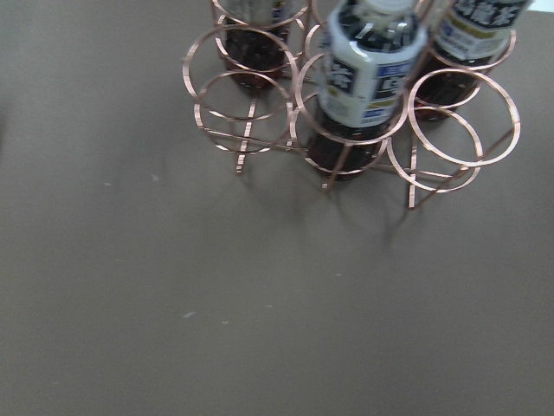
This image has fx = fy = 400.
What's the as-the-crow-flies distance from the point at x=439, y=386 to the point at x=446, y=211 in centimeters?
They're about 16.9 centimetres apart.
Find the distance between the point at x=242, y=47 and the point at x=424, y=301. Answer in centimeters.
Straight line: 30.5 centimetres.
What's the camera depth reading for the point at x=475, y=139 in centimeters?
The point at x=475, y=139 sits about 44.3 centimetres away.
